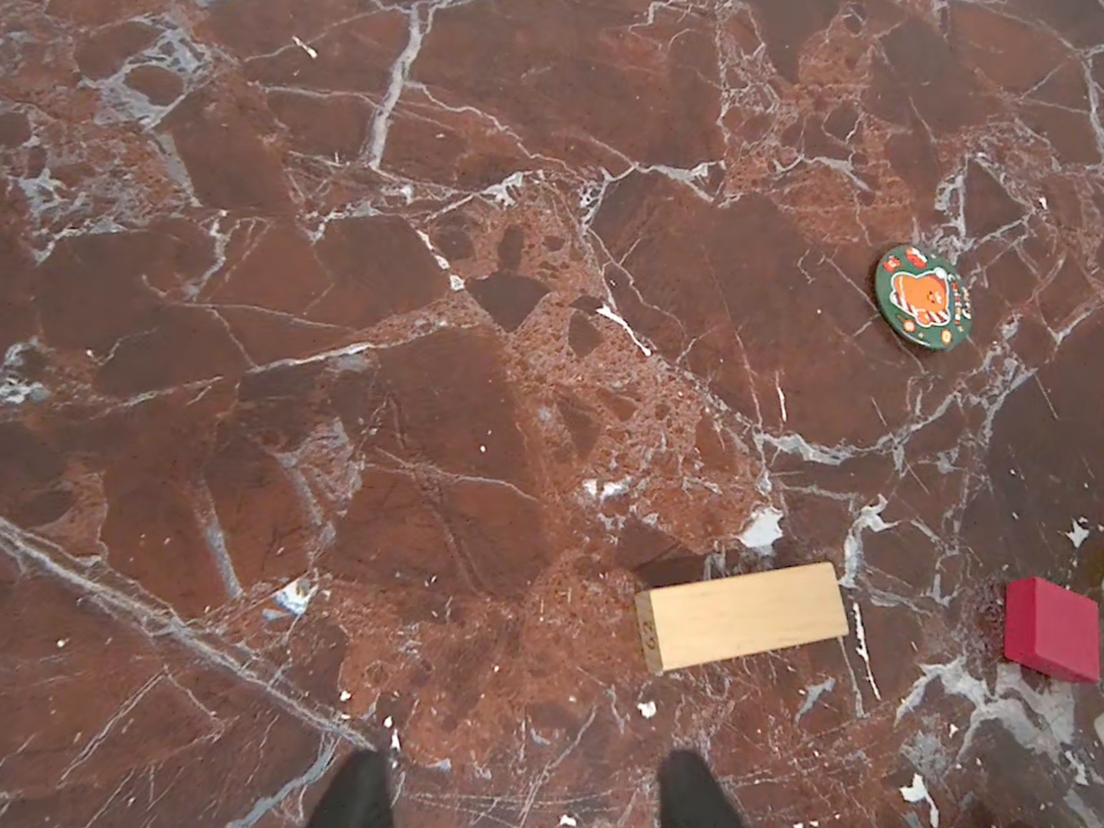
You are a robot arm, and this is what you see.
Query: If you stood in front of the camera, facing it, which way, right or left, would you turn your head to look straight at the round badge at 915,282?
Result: left
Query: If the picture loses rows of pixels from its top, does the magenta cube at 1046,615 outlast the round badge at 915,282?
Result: yes
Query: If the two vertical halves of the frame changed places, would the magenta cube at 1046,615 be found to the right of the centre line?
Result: no
